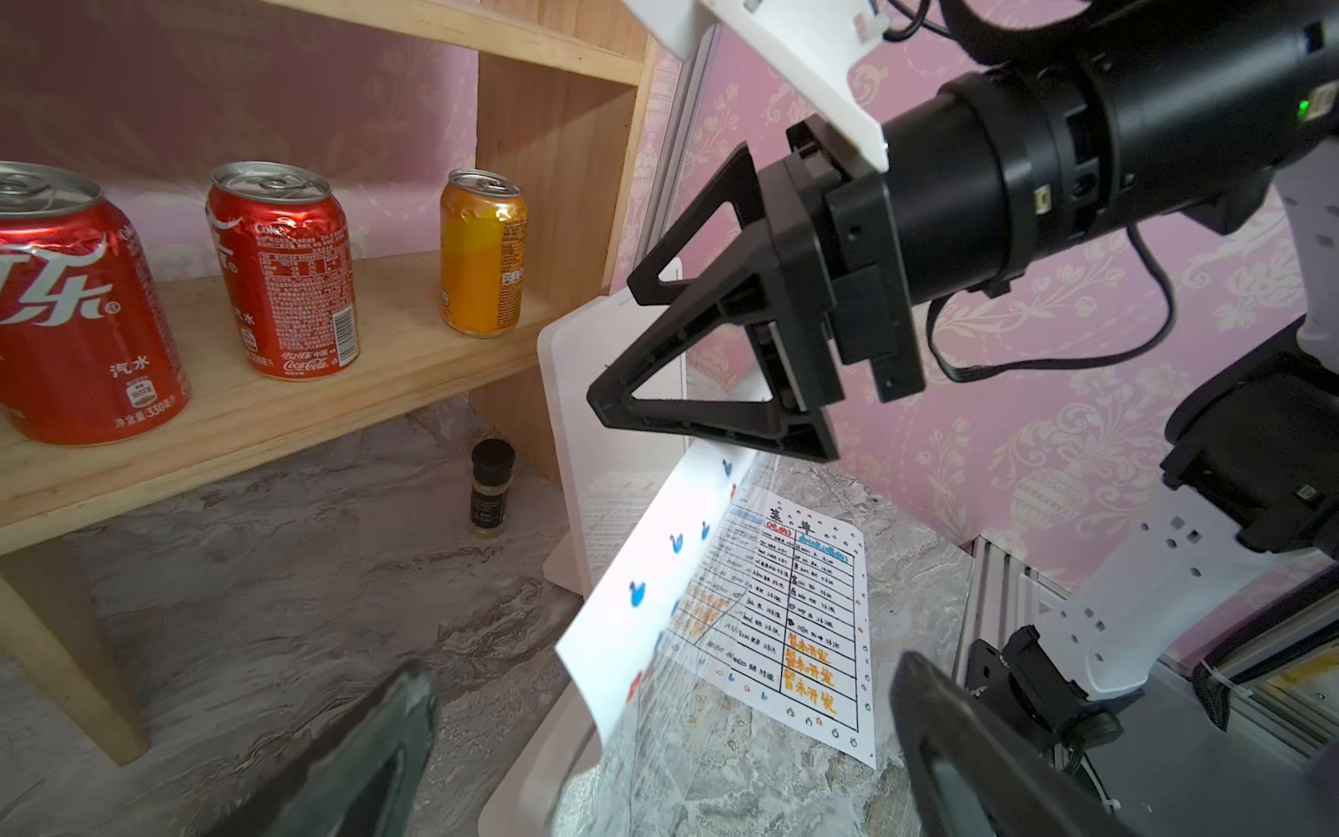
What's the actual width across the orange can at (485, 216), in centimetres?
Around 6.3 centimetres, I'd say.
